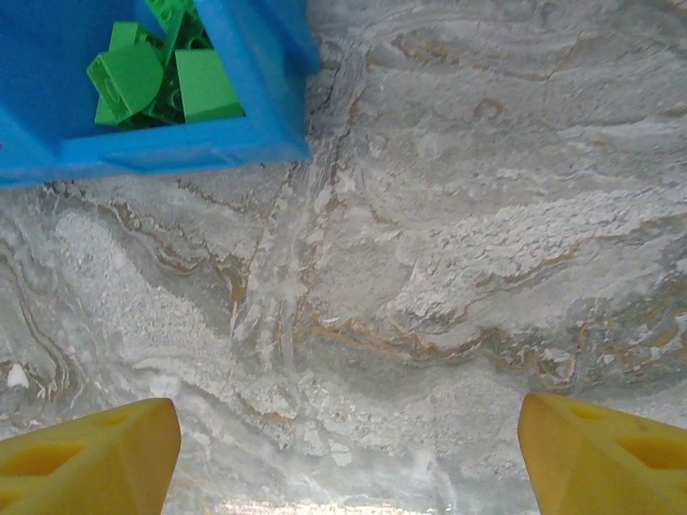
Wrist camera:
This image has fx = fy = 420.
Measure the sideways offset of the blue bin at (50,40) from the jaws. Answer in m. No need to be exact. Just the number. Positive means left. +0.16
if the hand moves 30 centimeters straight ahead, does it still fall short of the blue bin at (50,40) no
